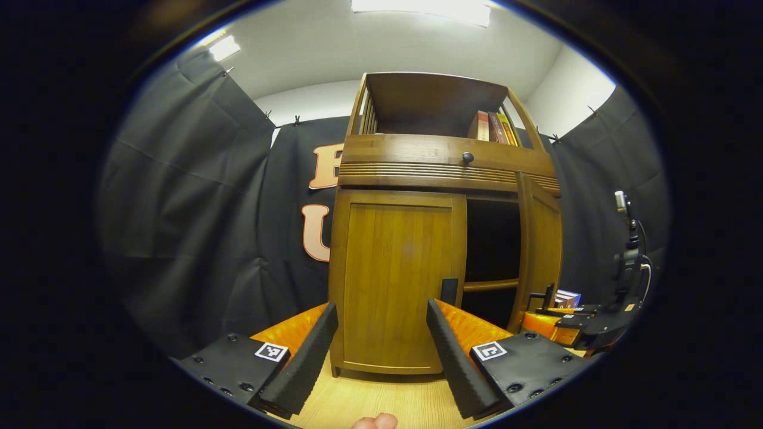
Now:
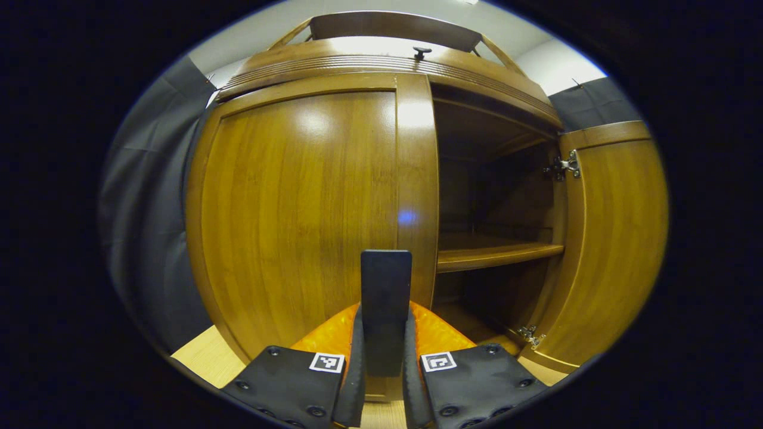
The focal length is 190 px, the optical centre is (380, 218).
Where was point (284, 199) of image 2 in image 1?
[403, 257]
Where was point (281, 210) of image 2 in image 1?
[401, 263]
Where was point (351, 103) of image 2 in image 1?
[436, 210]
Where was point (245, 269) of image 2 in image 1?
[374, 291]
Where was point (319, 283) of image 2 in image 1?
[417, 297]
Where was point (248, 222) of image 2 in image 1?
[380, 268]
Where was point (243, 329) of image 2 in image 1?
[355, 328]
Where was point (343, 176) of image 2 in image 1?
[433, 248]
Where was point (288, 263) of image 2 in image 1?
[402, 288]
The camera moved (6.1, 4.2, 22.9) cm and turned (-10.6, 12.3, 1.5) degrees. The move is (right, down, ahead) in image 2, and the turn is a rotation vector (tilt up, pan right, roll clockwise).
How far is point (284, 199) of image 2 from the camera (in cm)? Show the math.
In image 1: (403, 257)
Lens distortion: too large to triangulate
Depth by eye ≈ 17.4 cm
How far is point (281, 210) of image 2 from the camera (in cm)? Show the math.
In image 1: (401, 263)
Lens distortion: too large to triangulate
Depth by eye ≈ 17.4 cm
